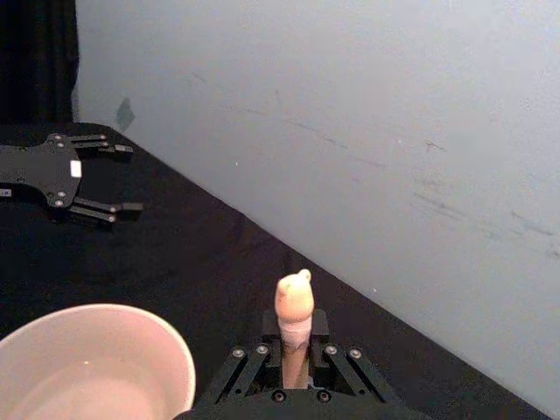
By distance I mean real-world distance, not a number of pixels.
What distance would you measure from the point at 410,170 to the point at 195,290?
29.4cm

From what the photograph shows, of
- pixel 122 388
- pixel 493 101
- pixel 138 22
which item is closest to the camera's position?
pixel 122 388

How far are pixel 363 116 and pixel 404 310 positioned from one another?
25.7cm

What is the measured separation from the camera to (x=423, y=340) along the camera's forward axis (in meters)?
0.425

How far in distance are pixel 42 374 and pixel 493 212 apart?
43.5 centimetres

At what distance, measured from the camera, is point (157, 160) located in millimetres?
685

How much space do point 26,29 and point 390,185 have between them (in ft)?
2.674

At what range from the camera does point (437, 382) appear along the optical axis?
0.375m

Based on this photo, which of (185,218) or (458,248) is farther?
(185,218)

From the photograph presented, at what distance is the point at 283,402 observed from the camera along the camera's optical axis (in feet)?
0.314

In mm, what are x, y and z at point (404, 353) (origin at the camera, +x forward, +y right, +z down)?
(399, 148, 168)

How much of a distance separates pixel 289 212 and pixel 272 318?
387 millimetres

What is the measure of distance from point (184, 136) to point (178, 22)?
192mm

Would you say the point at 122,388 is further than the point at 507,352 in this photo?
No

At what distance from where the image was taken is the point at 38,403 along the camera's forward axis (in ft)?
0.803

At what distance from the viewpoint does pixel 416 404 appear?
0.346m

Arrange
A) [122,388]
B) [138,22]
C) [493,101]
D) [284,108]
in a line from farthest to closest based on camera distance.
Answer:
1. [138,22]
2. [284,108]
3. [493,101]
4. [122,388]

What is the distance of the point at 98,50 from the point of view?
741 millimetres

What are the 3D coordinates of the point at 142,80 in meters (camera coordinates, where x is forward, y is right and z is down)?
(0.675, -0.267, -0.255)

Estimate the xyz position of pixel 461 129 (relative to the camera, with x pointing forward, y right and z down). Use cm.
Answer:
(36.4, 19.6, -8.7)

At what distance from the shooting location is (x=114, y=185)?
576 mm

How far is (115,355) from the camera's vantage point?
275mm

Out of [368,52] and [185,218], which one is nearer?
[368,52]
